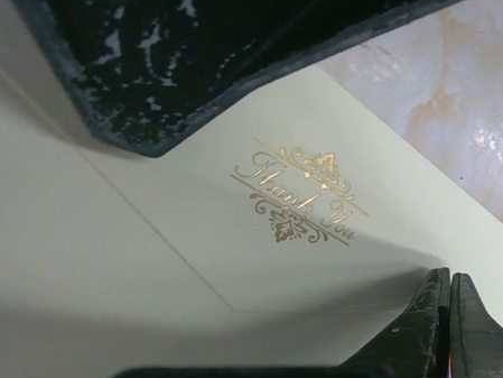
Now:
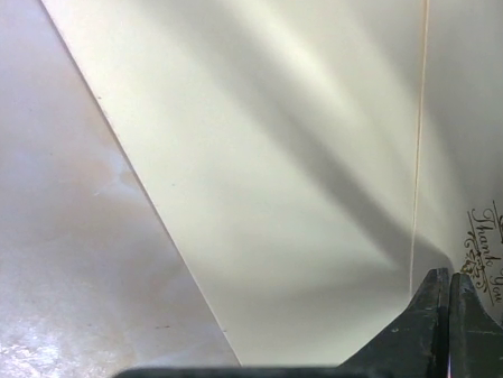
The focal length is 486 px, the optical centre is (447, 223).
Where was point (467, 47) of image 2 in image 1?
out of view
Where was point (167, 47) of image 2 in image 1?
out of view
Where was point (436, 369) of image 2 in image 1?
on the gripper
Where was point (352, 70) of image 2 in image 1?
out of view
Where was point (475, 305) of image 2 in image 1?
on the gripper
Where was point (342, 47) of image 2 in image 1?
out of view
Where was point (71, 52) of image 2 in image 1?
out of view
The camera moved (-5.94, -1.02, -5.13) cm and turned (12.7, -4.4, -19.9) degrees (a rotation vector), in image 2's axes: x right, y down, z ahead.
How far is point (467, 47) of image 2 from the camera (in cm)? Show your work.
Same point in image 1: out of view, so can't triangulate
Depth ≈ 14.1 cm
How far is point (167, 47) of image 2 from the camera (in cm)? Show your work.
Same point in image 1: out of view, so can't triangulate
Depth ≈ 10.6 cm
